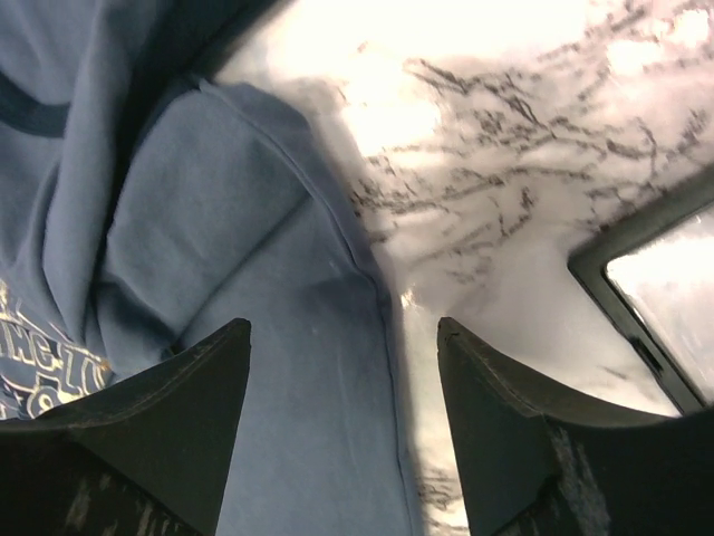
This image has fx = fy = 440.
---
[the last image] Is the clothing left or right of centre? left
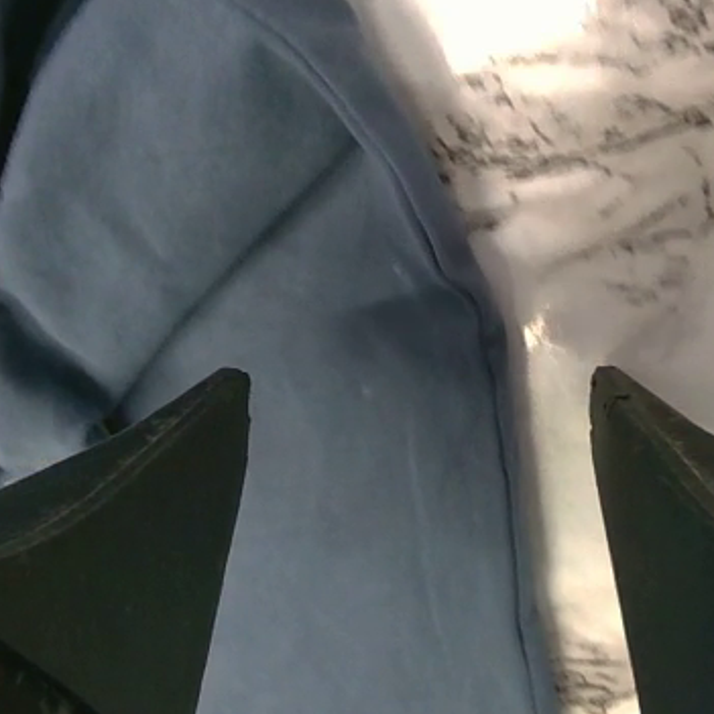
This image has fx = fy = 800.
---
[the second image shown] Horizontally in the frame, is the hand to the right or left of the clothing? right
